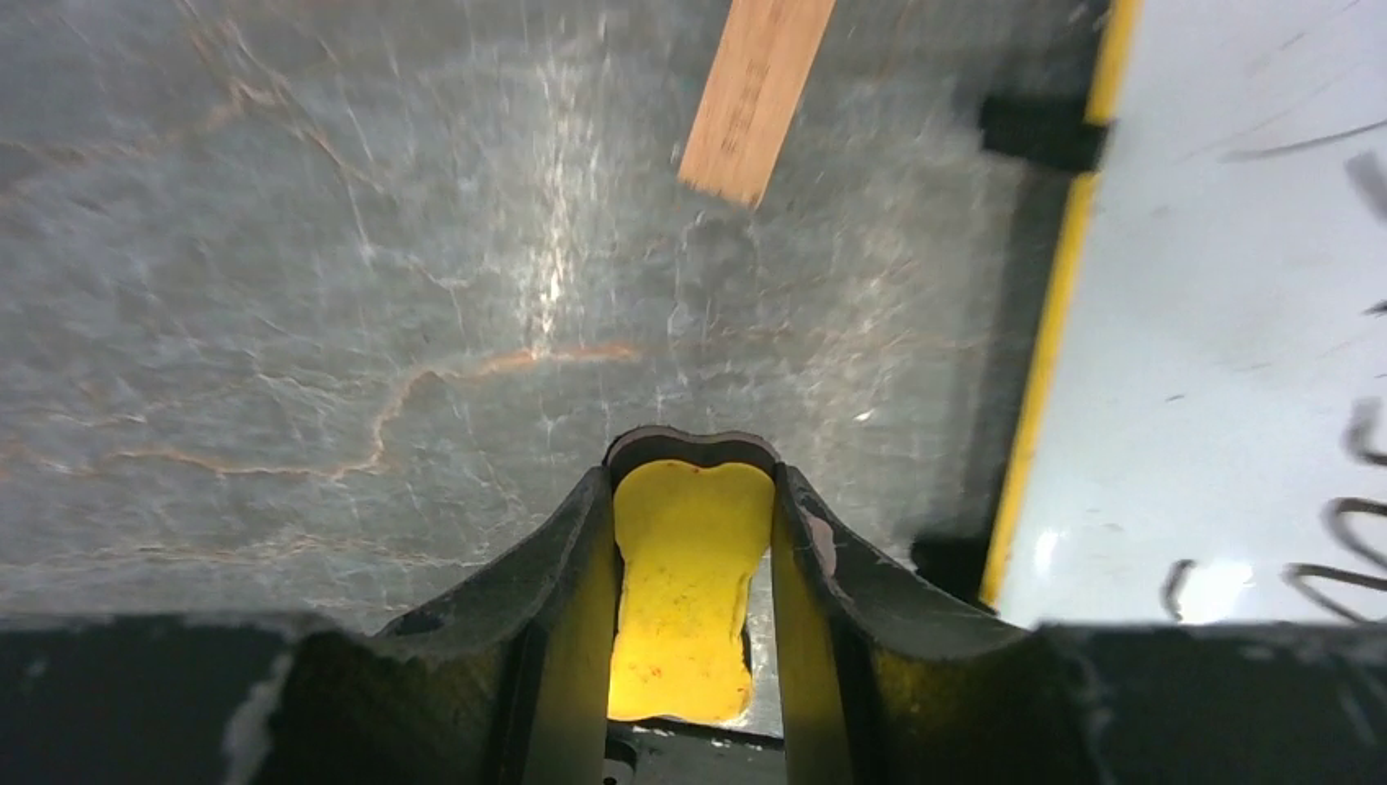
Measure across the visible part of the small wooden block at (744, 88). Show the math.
Real span ≈ 2.4 cm
Edges: (708, 76), (795, 105)
Span in the image = √((795 − 708)² + (105 − 76)²) = 92 px
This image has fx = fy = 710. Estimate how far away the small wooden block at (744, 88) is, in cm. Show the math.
Distance from the camera = focal length × real span / span in the image = 710 × 2.4 / 92 = 18.5 cm
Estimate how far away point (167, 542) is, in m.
0.265
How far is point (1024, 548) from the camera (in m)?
0.230
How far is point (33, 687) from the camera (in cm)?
3.2
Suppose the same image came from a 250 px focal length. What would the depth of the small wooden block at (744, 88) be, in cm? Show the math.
Distance from the camera = focal length × real span / span in the image = 250 × 2.4 / 92 = 6.5 cm
